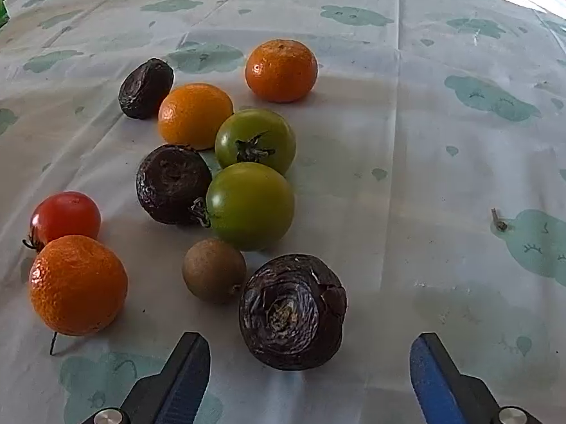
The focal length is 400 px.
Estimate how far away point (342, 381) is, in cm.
13.2
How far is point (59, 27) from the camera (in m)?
0.324
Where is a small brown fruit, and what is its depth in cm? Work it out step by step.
Location: (214, 269)
Endpoints: (195, 297), (230, 245)
Apparent span = √((230 − 195)² + (297 − 245)²) = 63 px
True span ≈ 2.3 cm
Distance from the camera = focal length × true span / apparent span = 400 × 2.3 / 63 = 14.6 cm
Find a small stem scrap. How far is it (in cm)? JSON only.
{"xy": [498, 221], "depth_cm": 17.5}
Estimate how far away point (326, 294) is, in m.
0.121
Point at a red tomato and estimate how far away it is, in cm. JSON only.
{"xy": [65, 217], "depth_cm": 14.3}
